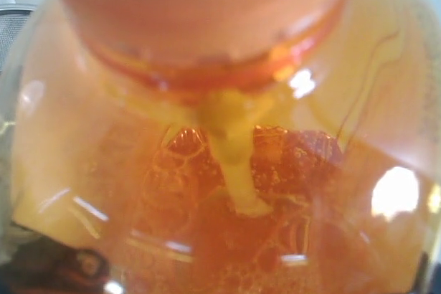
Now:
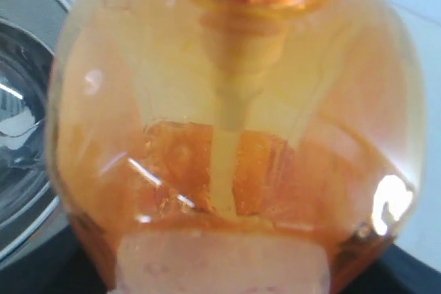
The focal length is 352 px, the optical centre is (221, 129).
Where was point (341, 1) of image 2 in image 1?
out of view
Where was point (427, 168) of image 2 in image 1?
out of view
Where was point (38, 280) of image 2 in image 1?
on the gripper
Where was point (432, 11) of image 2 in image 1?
out of view
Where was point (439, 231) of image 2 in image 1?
out of view
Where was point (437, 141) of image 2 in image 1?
out of view
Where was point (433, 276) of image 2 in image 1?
on the gripper
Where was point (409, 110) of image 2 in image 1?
out of view
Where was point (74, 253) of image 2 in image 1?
on the gripper
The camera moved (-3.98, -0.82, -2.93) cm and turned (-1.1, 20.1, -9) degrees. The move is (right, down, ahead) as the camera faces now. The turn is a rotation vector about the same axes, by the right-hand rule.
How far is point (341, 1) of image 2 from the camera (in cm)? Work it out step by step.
Match in image 1: out of view, so can't triangulate
Depth ≈ 42.8 cm
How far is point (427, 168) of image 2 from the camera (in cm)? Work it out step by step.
Match in image 1: out of view, so can't triangulate
Depth ≈ 35.1 cm
